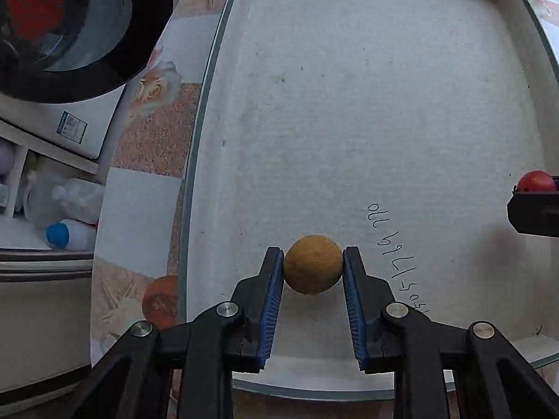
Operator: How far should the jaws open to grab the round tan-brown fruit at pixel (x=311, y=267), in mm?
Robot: 24 millimetres
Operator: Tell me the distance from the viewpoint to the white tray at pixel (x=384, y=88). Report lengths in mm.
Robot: 157 millimetres
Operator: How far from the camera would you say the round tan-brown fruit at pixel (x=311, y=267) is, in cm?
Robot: 11 centimetres
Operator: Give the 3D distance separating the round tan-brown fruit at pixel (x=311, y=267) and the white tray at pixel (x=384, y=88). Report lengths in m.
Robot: 0.11 metres
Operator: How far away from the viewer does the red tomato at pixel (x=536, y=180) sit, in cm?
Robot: 10 centimetres
